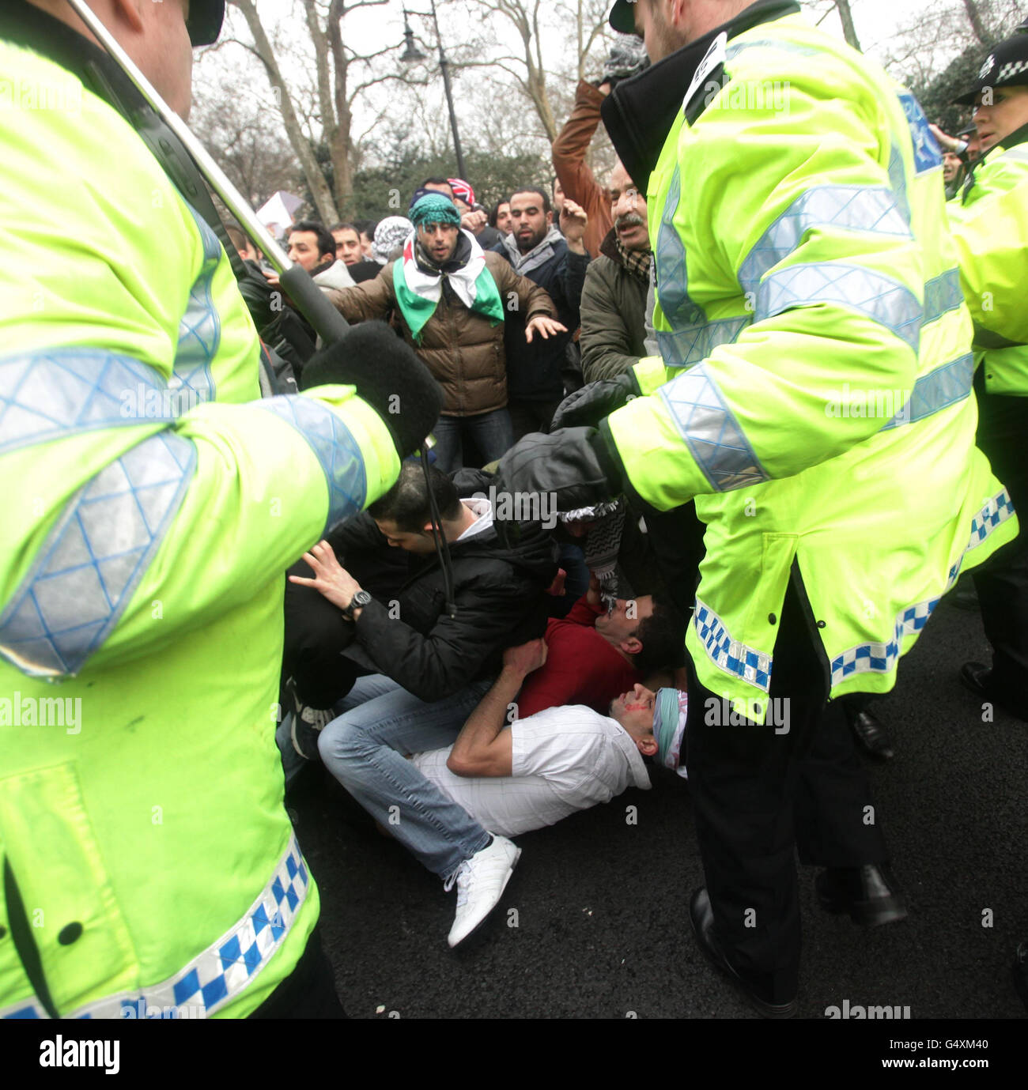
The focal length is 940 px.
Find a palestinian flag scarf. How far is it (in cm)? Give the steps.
Position in the image: (429, 282)
Edge pixels: (392, 284), (495, 281)
Size in the image = sqrt((495 - 392)**2 + (284 - 281)**2) = 103 px
Actual size ~ 34.1 cm
Distance from the camera = focal length * actual size / size in the image = 940 * 34.1 / 103 = 311.2 cm
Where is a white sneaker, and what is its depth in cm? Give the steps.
Position in the image: (481, 885)
Edge pixels: (449, 943), (506, 837)
Size in the image = sqrt((506 - 449)**2 + (943 - 837)**2) = 120 px
Actual size ~ 23.8 cm
Distance from the camera = focal length * actual size / size in the image = 940 * 23.8 / 120 = 186.4 cm
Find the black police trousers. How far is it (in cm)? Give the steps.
Position in the image: (775, 801)
Edge pixels: (762, 997), (795, 566)
Size in the image = sqrt((795 - 762)**2 + (997 - 566)**2) = 432 px
Actual size ~ 67.1 cm
Distance from the camera = focal length * actual size / size in the image = 940 * 67.1 / 432 = 146.0 cm
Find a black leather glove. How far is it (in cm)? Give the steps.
Position in the image: (382, 380)
Edge pixels: (336, 344), (434, 423)
Size in the image = sqrt((434 - 336)**2 + (423 - 344)**2) = 126 px
Actual size ~ 13.9 cm
Distance from the camera = focal length * actual size / size in the image = 940 * 13.9 / 126 = 103.7 cm
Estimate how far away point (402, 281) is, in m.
3.115
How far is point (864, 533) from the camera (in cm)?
120.4
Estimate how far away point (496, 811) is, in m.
2.022
